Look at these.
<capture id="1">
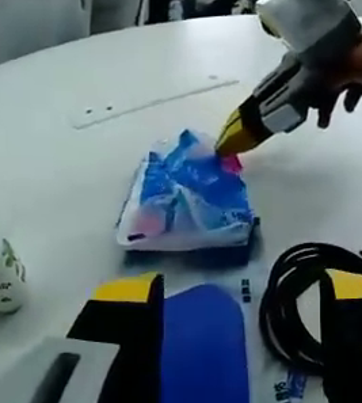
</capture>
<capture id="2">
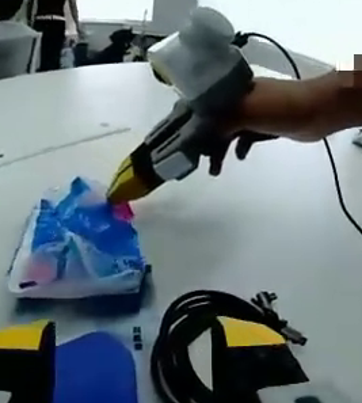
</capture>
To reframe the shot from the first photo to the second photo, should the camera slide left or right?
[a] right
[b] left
[a]
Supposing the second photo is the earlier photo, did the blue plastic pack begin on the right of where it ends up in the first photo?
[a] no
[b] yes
[a]
